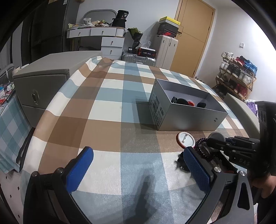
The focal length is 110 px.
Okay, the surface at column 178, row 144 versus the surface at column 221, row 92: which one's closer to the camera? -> The surface at column 178, row 144.
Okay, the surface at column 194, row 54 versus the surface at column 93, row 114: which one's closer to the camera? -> The surface at column 93, row 114.
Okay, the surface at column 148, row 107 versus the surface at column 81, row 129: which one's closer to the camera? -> The surface at column 81, row 129.
